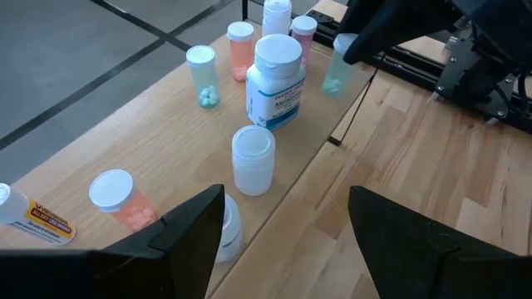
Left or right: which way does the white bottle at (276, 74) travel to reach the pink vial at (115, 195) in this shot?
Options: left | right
left
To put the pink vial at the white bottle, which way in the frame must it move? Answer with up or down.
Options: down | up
up
